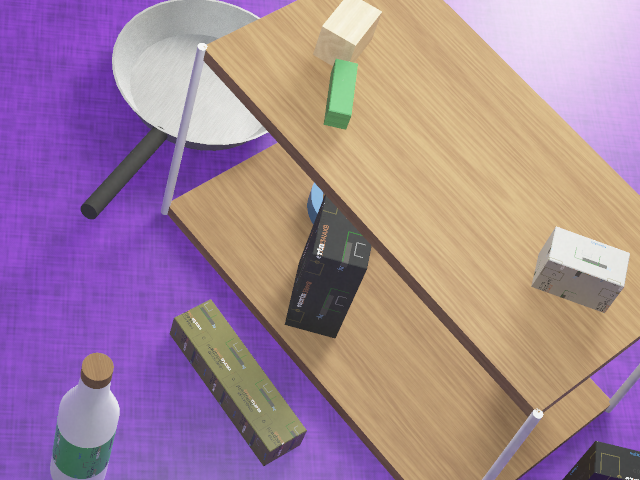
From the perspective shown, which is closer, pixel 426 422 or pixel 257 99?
pixel 257 99

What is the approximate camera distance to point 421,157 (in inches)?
59.00

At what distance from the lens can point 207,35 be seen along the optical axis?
1931 millimetres

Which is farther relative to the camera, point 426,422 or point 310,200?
point 310,200

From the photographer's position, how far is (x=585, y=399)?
1.73 meters

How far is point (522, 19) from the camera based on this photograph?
208.2 cm

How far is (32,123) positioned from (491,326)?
69.1cm

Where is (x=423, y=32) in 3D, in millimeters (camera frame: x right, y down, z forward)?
(114, -228, 1597)

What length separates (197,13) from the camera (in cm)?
191.5

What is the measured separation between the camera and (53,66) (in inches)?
72.90

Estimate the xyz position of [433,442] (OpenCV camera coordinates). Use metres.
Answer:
(0.129, 0.230, 1.652)

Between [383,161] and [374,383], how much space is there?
1.025 feet

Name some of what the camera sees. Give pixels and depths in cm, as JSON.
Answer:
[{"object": "bottle", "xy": [86, 424], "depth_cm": 142.1}]

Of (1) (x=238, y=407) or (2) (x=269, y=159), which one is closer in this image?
(1) (x=238, y=407)

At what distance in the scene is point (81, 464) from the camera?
1.48m

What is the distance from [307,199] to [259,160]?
8.0 cm

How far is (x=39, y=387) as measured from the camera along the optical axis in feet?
5.26

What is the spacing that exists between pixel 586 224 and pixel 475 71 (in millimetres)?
215
